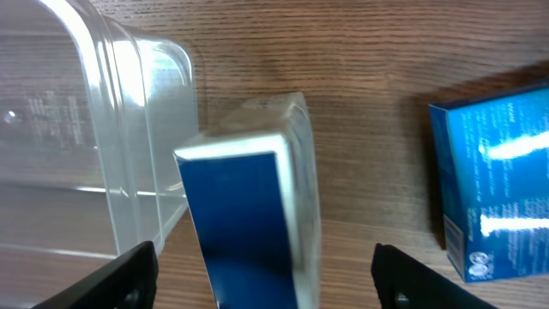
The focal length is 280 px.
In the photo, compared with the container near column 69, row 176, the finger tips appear lower.
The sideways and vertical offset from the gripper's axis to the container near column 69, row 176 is 16 cm to the left and 4 cm down.
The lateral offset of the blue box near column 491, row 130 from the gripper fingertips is 11 cm to the right.
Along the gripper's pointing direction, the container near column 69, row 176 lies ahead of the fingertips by 12 cm.
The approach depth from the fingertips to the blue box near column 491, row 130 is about 6 cm.
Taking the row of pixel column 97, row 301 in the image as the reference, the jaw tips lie above it.
